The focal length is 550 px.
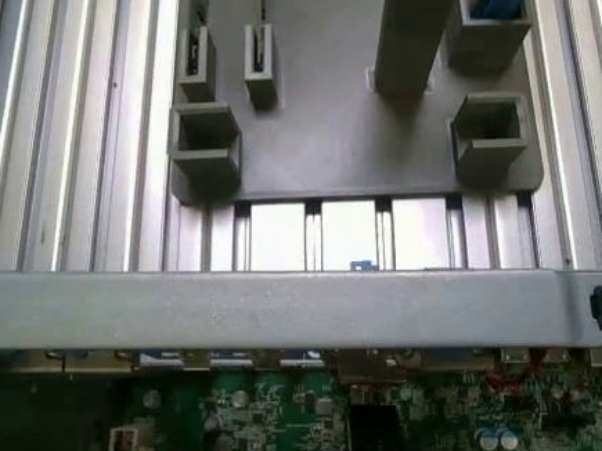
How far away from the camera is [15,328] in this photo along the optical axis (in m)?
0.120

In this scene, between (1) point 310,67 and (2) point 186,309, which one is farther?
(1) point 310,67

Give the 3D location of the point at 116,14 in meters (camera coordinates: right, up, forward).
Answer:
(-0.116, 0.134, 0.346)

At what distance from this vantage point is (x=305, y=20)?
1.084 ft

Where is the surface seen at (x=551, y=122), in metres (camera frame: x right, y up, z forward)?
(0.147, 0.061, 0.311)

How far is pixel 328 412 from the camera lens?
0.841 ft

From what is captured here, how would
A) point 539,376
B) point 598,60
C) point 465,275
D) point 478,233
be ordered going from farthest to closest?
point 598,60 → point 478,233 → point 539,376 → point 465,275

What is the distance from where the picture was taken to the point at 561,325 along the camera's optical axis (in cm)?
11.4

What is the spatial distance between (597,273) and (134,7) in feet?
1.057

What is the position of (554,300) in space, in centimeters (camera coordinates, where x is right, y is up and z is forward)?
(5.5, -1.6, 11.5)

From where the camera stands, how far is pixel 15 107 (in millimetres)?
336

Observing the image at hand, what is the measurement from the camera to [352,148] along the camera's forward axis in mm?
308

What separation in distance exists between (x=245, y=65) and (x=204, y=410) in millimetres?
178

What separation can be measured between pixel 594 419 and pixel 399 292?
18.9 centimetres

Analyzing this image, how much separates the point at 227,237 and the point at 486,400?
0.156 meters

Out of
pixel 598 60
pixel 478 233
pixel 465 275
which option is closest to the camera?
pixel 465 275

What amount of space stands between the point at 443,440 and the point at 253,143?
184 millimetres

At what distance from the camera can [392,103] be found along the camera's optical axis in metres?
0.315

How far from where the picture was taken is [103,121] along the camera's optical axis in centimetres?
32.8

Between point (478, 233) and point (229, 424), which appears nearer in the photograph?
point (229, 424)

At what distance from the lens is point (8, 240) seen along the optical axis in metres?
0.307

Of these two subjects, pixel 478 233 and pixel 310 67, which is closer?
pixel 478 233

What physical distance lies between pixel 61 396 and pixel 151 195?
128mm
